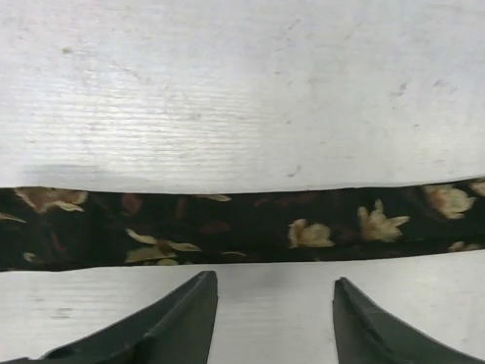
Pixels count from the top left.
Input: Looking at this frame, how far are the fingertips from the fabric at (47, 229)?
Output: around 11.6 centimeters
